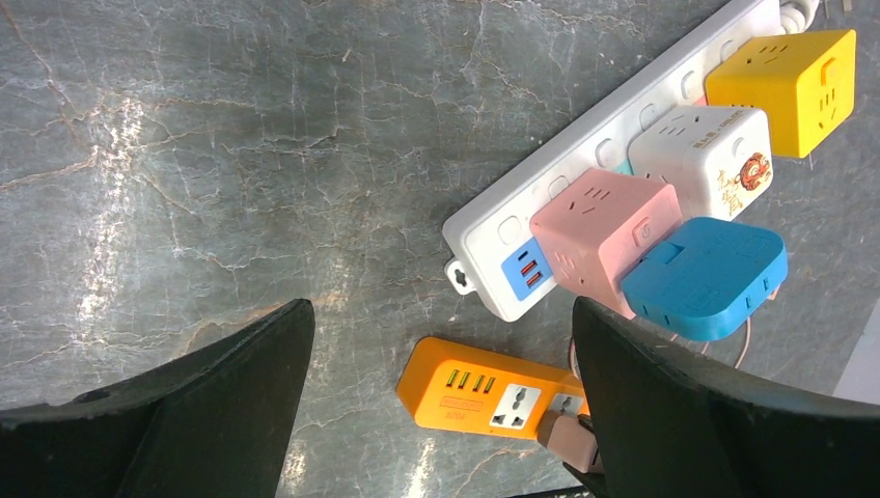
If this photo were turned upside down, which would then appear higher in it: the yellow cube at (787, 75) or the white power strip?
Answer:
The white power strip
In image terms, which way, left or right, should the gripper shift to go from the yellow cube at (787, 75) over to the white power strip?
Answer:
Left
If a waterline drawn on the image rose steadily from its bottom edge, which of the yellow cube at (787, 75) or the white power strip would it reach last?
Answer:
The yellow cube
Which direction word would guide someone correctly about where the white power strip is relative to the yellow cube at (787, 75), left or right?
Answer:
Left
